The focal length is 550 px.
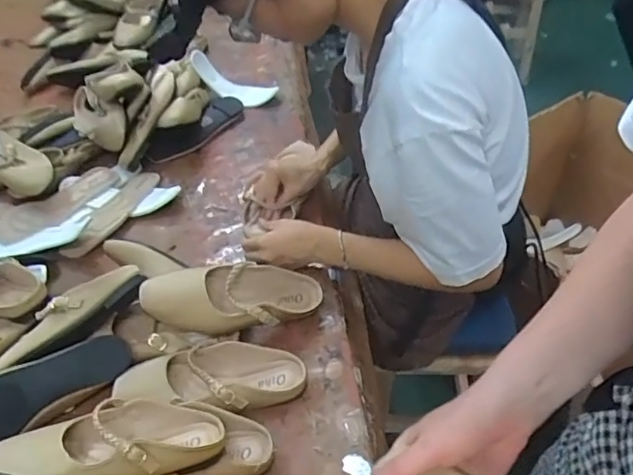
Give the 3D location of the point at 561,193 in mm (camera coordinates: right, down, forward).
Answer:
(776, -138, 1748)

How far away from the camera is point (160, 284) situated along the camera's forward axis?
2.120ft

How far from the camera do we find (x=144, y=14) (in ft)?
3.845

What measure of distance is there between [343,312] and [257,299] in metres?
0.119

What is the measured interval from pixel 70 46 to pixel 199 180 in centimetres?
48.2

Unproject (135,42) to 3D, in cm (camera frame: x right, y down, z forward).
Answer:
(-39.4, -42.3, 117.8)

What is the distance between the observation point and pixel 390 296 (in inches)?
32.64

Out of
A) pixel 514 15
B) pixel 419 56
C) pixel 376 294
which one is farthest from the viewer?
pixel 514 15

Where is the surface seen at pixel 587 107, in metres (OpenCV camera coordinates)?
(0.778, -0.374, 1.584)

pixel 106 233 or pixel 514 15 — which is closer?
pixel 106 233

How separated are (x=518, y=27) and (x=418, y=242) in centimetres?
231.9

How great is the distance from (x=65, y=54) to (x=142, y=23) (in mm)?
177

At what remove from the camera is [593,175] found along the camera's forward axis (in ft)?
5.595

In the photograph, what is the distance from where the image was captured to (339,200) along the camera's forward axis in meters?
1.013

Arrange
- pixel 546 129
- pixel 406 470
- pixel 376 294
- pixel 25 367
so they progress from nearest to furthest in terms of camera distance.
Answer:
pixel 406 470 → pixel 25 367 → pixel 376 294 → pixel 546 129

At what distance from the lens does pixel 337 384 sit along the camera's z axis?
2.172 feet

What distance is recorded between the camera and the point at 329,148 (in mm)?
876

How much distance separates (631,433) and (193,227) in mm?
655

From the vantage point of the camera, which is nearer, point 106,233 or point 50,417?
point 50,417

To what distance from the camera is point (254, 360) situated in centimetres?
66.5

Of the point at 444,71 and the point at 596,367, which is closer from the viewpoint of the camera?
the point at 596,367

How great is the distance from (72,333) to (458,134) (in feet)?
1.592

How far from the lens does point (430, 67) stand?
1.758 ft
